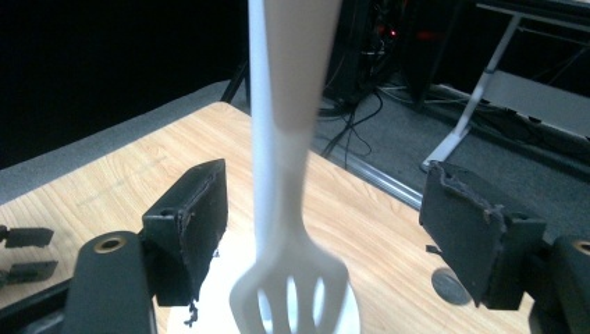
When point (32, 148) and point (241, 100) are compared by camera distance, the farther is point (241, 100).
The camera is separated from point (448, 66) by 6.0 ft.
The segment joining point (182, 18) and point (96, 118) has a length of 1.9 ft.
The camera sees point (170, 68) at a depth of 4.7 ft.
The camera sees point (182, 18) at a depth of 4.4 ft.
